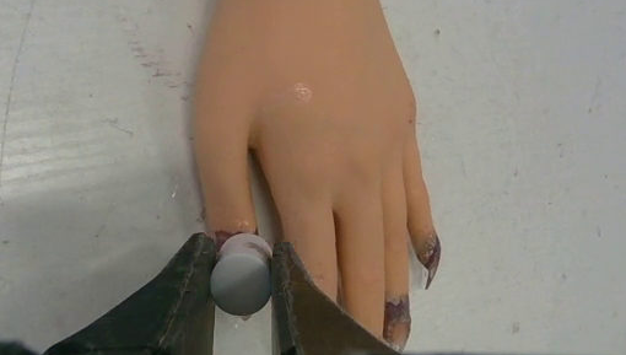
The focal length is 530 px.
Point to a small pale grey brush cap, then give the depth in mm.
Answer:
[242,279], 130 mm

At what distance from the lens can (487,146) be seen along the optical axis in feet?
0.887

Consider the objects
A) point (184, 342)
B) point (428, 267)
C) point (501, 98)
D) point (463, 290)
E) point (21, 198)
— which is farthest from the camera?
point (501, 98)

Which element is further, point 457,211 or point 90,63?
point 457,211

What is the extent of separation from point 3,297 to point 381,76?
5.84 inches

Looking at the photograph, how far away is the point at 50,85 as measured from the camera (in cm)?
17.2

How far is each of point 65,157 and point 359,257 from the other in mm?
111

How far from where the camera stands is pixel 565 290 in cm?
29.2

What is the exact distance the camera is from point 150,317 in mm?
86

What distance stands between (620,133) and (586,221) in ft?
0.200

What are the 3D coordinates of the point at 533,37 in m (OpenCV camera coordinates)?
(0.115, -0.074, 0.292)

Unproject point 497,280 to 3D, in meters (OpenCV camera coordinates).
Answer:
(0.090, 0.051, 0.268)

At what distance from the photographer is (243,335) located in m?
0.201

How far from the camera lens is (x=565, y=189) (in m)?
0.297

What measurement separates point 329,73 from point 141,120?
0.226 ft

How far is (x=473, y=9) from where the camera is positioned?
27.2cm

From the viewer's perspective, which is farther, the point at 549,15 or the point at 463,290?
the point at 549,15

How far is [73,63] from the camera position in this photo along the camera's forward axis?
0.176m
